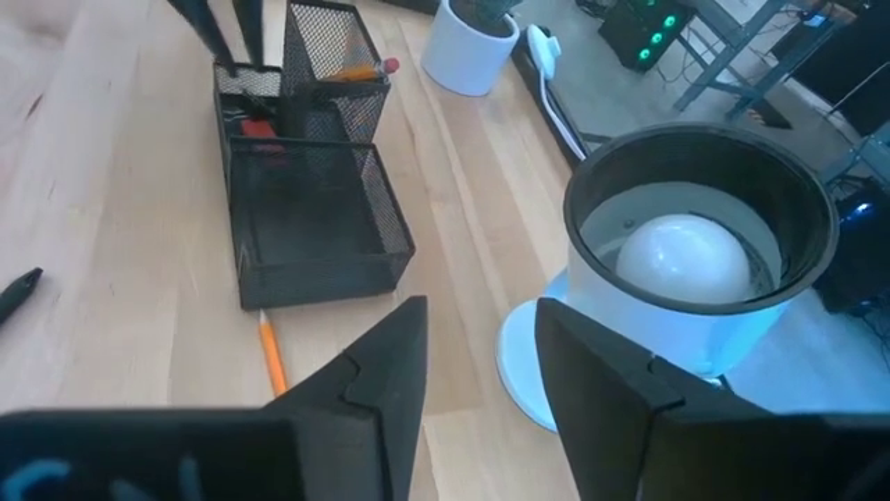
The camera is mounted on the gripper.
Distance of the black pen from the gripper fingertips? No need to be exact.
Roughly 267mm
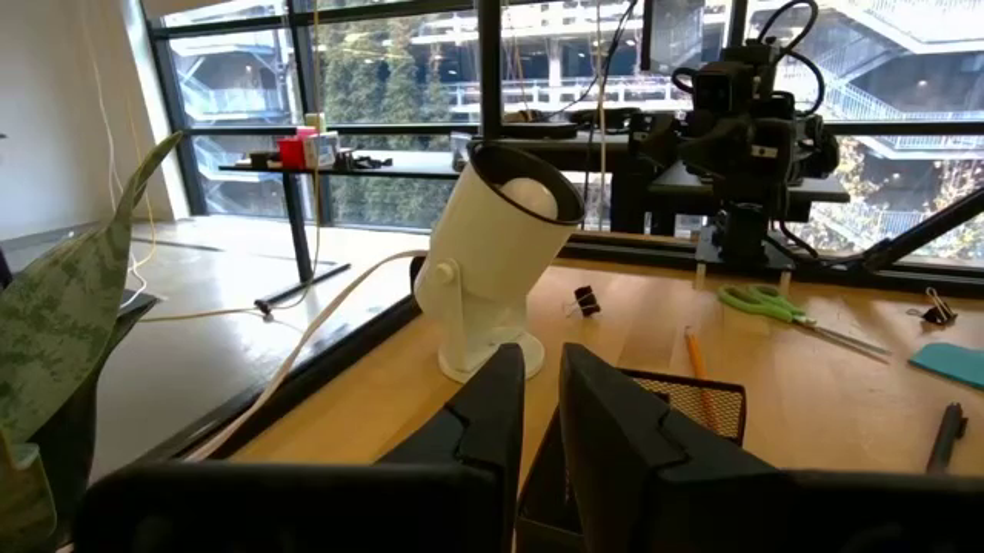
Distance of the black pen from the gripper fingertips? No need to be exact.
Roughly 423mm
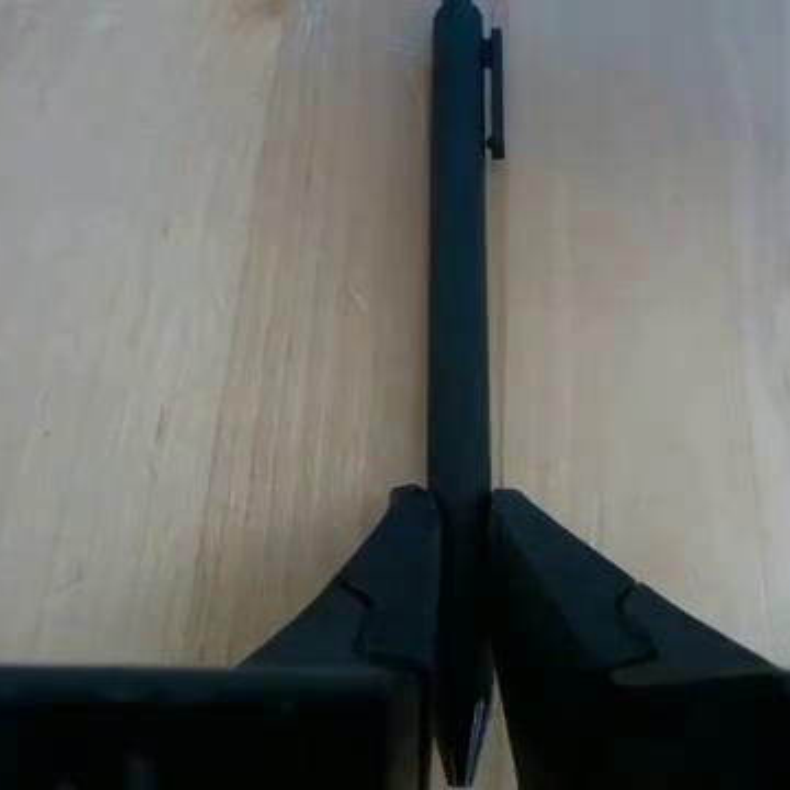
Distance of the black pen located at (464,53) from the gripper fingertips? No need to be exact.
Roughly 76mm
